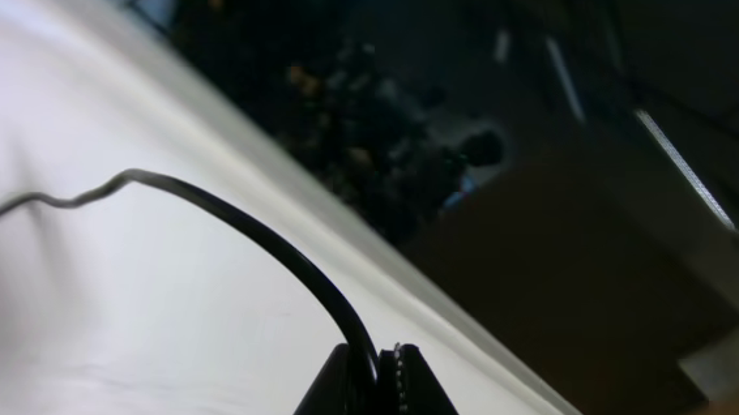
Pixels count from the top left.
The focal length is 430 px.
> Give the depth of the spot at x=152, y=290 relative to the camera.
about 312 millimetres
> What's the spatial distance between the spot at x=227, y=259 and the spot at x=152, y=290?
about 60 millimetres
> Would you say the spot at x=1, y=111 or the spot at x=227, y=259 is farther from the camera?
the spot at x=227, y=259
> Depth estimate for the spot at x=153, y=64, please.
about 241 millimetres
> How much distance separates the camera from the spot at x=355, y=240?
about 355 millimetres
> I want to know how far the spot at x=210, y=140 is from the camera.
about 265 millimetres
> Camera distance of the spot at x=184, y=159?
about 264 millimetres
